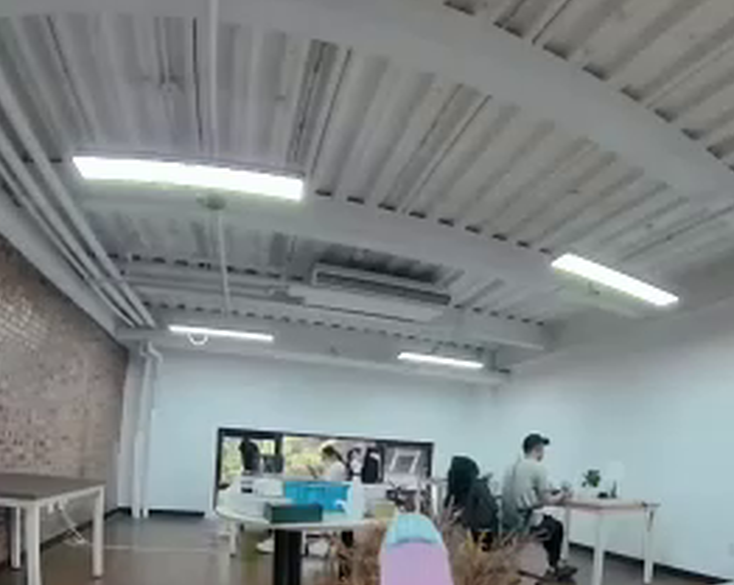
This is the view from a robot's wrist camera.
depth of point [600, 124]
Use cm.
242.0 centimetres
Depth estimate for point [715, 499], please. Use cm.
315.7 centimetres
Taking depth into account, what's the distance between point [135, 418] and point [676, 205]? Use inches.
273.9 inches
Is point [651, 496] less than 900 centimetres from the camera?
yes
